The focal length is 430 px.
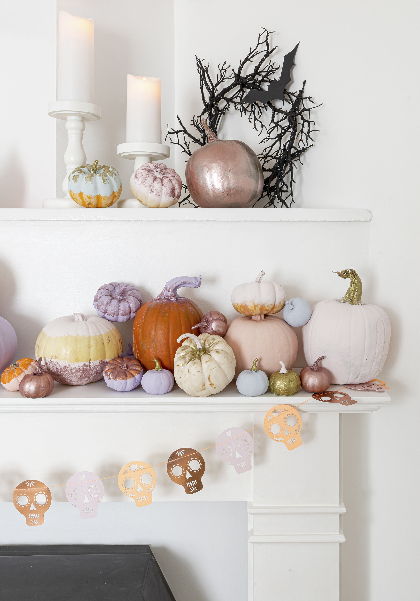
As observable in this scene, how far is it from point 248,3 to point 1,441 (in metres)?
1.24

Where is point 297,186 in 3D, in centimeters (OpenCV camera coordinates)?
(23, -30, 114)

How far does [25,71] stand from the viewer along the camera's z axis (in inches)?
49.5

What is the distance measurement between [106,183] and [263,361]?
20.5 inches

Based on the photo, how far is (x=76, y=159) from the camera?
1102 mm

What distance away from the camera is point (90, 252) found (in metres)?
1.00

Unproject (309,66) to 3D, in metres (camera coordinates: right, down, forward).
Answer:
(0.24, -0.57, 1.05)

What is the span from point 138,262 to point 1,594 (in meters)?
0.86

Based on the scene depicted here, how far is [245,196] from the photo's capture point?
3.27 ft

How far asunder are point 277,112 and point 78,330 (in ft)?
2.39

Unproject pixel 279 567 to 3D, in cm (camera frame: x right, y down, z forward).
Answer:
(15, 57, 92)

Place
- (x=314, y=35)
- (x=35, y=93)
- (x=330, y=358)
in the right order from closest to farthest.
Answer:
(x=330, y=358) < (x=314, y=35) < (x=35, y=93)

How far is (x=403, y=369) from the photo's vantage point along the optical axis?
957 millimetres

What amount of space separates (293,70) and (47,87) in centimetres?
71

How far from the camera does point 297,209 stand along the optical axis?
0.96m

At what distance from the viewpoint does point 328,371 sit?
0.88m

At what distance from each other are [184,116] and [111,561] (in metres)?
1.28

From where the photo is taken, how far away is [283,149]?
3.64 feet

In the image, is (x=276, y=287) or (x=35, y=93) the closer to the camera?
(x=276, y=287)

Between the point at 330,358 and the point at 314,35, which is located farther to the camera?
the point at 314,35

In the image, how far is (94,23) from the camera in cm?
121

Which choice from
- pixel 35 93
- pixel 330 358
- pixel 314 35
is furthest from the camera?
pixel 35 93

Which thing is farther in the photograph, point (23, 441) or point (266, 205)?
point (266, 205)
